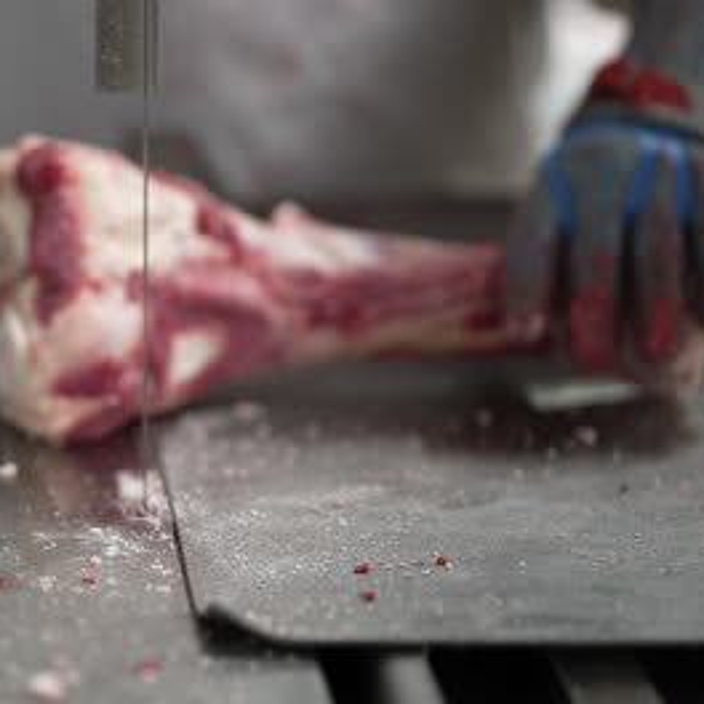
Prompt: What distance separates the blue protective glove at (630, 228) from the camera, in m?
Response: 1.127 meters

Prompt: Please identify which of the surface at (137, 158) and the surface at (313, 9) is nearest the camera.
Response: the surface at (137, 158)

Prompt: distance from the blue protective glove at (630, 228) to the surface at (137, 158), in m?
Response: 0.250 meters

